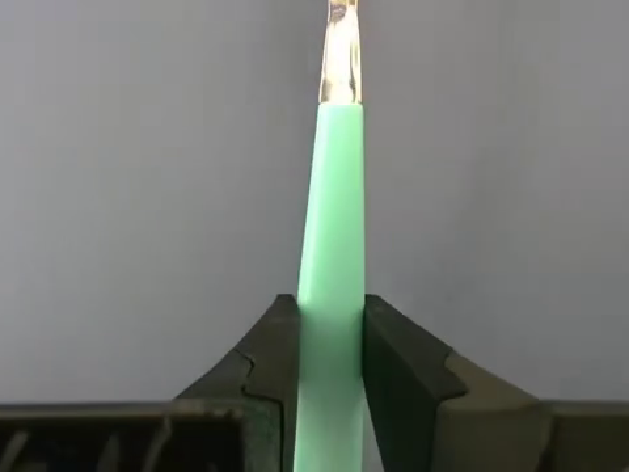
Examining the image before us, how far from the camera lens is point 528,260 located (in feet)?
0.481

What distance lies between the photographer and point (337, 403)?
0.093 meters

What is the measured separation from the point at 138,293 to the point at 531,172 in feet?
0.446

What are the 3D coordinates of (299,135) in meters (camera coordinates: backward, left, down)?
(-0.138, 0.005, -0.033)

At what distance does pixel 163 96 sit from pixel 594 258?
0.154 m

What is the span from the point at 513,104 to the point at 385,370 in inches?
4.32

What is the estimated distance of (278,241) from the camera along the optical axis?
5.43 inches

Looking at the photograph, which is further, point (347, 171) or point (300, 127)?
point (300, 127)

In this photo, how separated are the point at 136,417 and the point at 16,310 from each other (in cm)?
12.4

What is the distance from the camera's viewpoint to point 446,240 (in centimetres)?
14.3

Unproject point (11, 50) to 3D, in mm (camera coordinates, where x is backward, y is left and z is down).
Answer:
(-129, 97, -59)

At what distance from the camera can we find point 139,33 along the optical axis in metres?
0.134

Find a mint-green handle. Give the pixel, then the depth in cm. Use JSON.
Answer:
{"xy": [333, 262], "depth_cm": 9.8}

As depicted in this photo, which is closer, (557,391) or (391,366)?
(391,366)

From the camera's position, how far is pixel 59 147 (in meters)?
0.131

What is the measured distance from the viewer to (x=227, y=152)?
13.6cm

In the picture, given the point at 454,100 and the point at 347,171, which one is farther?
the point at 454,100

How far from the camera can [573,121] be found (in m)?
0.148
